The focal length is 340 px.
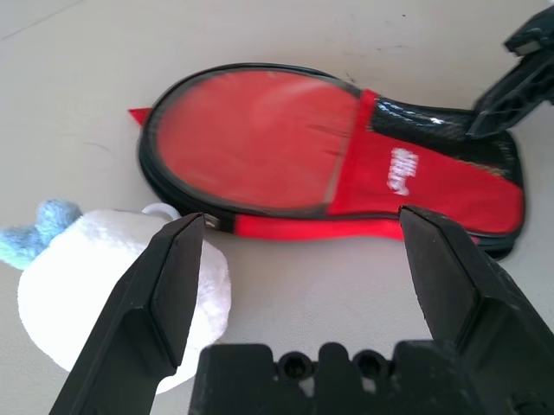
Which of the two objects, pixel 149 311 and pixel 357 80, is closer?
pixel 149 311

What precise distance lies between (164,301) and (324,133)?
0.21 metres

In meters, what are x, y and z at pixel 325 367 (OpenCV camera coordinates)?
(0.008, 0.028, 0.059)

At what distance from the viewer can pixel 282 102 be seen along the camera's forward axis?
28.3 cm

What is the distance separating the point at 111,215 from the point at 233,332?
0.09m

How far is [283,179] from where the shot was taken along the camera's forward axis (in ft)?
0.79

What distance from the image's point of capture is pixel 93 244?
0.15 meters

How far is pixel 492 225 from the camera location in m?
0.21

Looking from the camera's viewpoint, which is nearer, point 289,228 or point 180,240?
point 180,240

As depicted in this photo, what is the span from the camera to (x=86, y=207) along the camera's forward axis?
23.3cm

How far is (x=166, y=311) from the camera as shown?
8.6cm

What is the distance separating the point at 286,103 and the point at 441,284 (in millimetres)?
223

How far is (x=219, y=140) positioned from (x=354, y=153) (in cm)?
10.2

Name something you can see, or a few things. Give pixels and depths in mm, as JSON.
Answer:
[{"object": "small white plush toy", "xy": [103, 276], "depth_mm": 144}, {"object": "ping-pong paddle", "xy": [259, 143], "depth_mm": 260}]

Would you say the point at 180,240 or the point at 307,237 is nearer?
the point at 180,240

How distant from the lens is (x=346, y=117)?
0.901 ft

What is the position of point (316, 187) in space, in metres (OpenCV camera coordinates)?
(0.027, -0.014, 0.236)

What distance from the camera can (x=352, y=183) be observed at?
23.1cm
